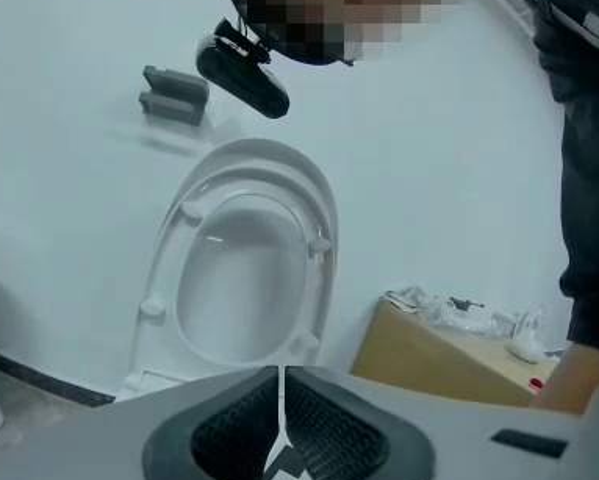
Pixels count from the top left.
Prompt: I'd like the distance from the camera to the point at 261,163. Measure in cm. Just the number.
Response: 47.5

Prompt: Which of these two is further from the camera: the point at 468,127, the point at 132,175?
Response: point at 468,127

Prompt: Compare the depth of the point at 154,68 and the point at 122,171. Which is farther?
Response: point at 122,171

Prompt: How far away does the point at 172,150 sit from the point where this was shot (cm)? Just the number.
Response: 58.3

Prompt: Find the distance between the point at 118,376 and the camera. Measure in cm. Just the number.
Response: 62.0

